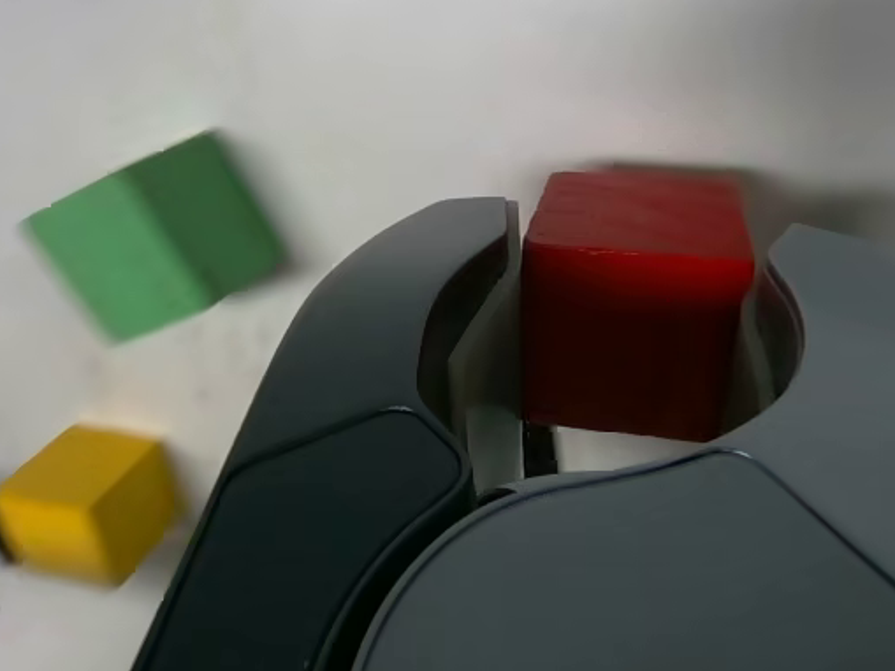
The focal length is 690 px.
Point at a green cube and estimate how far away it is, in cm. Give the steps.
Location: (162, 238)
Opposite edges: (70, 287), (248, 191)
Size in the image = √((248 - 70)² + (287 - 191)²) = 202 px
Actual size ≈ 5.4 cm
Distance from the camera = focal length · actual size / size in the image = 690 · 5.4 / 202 = 18.4 cm
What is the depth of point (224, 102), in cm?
18.1
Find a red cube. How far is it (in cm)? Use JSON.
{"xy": [639, 264], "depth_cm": 11.2}
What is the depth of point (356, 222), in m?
0.189
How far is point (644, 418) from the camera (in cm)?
12.2
